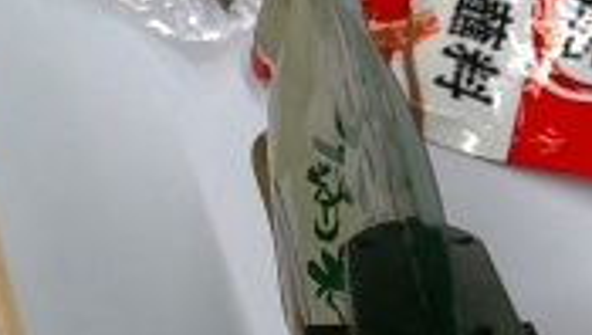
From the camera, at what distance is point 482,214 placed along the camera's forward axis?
29.2cm

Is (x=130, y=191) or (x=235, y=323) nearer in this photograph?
(x=235, y=323)

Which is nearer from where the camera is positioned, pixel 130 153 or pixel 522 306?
pixel 522 306

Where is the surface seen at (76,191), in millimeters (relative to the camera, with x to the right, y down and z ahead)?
(-86, 10, 296)

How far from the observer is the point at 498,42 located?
322mm

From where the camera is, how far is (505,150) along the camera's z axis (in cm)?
30.1

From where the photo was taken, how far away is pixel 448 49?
0.318 metres

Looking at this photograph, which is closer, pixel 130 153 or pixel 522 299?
pixel 522 299

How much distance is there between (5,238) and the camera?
29.0 cm

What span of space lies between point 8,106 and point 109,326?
0.102 meters

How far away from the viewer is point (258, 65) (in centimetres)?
31.0

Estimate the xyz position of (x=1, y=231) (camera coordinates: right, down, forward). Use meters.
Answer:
(-0.113, 0.025, 0.291)

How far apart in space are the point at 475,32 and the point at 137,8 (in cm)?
14.6

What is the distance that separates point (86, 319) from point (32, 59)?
0.374 feet

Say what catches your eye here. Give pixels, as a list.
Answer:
- packet (329, 170)

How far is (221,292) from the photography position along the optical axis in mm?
279

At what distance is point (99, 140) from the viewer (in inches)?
11.96

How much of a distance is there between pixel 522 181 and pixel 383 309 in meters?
0.231
